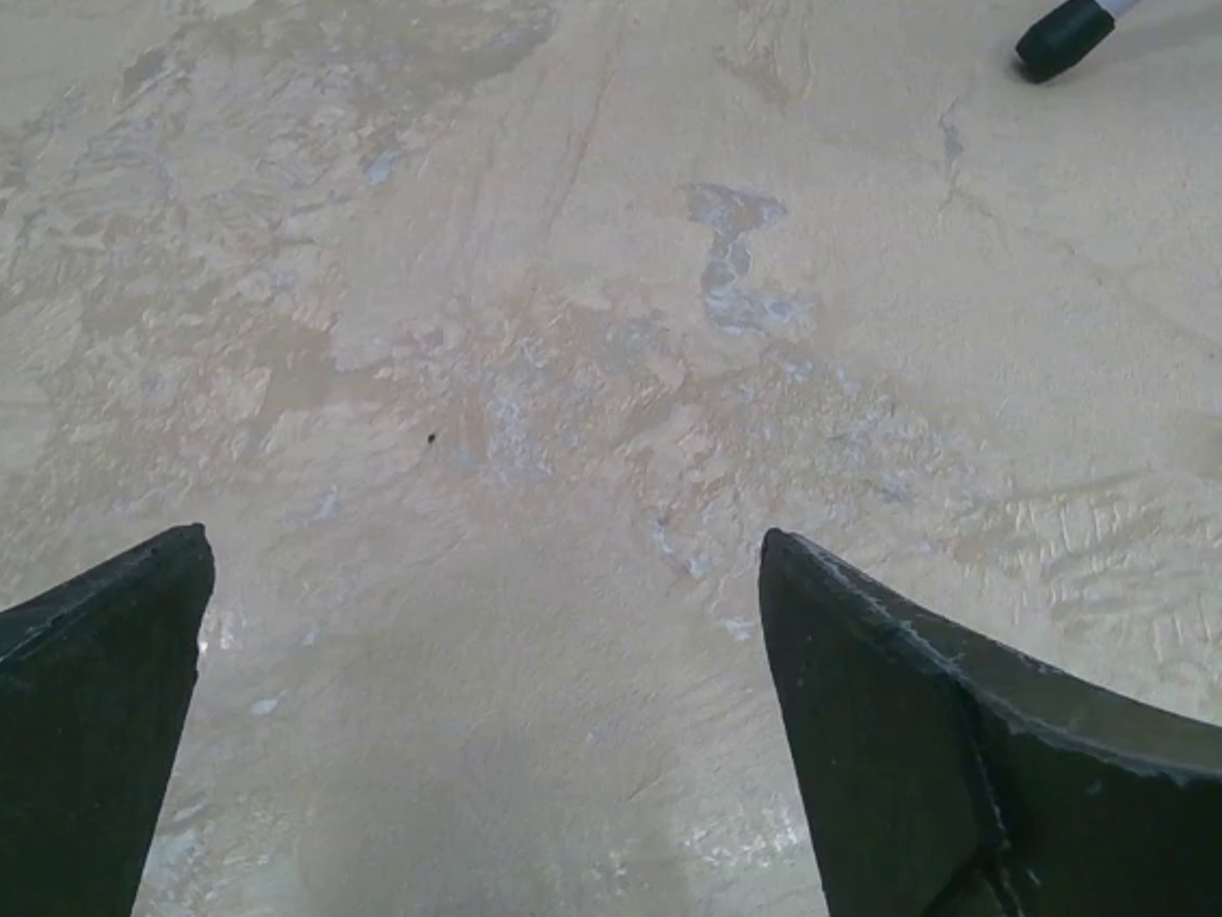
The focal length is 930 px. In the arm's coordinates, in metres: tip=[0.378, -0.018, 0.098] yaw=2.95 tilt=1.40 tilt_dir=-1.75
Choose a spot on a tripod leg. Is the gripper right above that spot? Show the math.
Tripod leg: at (1069, 31)
Spot straight below the gripper: (507, 696)
Gap right in the picture ≈ 0.183 m
Gap up in the picture ≈ 0.210 m
Picture right, in the arm's axes = (cos(yaw), sin(yaw)) = (cos(2.95), sin(2.95)) = (-0.982, 0.190)
Picture up, in the arm's axes = (-sin(yaw), cos(yaw)) = (-0.190, -0.982)
Move = gap right × picture right + gap up × picture up = 0.183 × (-0.982, 0.190) + 0.210 × (-0.190, -0.982) = (-0.220, -0.171) m
Goal = tip + move = (0.378, -0.018) + (-0.220, -0.171) = (0.158, -0.189) m
Distance to move = √((-0.220)² + (-0.171)²) = 0.279 m
Lined up (within 0.02 m)? 0.279 ≥ 0.02, so no
